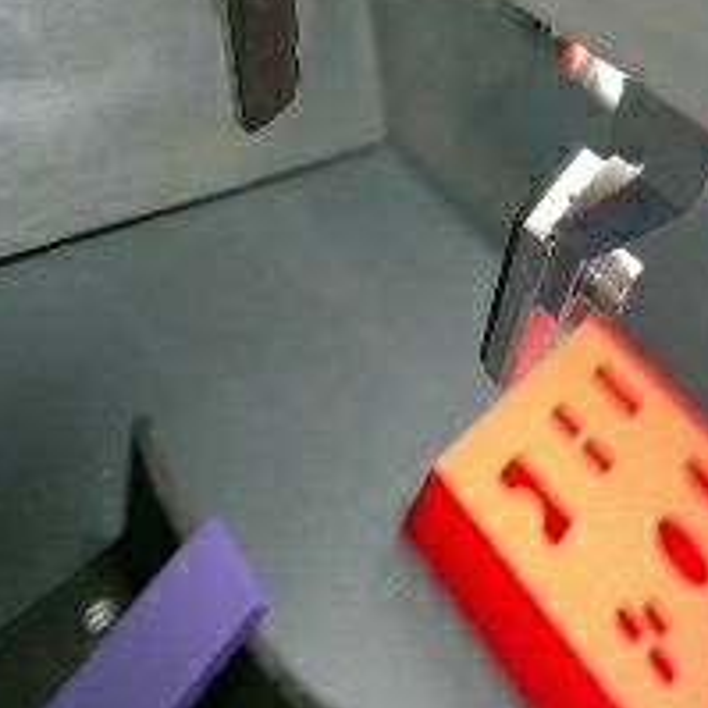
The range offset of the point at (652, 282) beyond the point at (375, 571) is 17 cm.
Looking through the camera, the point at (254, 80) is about 15 cm away.
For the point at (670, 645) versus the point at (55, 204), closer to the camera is the point at (670, 645).
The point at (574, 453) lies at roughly 36 cm from the camera.
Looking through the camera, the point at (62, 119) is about 37 cm away.
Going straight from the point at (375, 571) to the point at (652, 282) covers 34 cm.
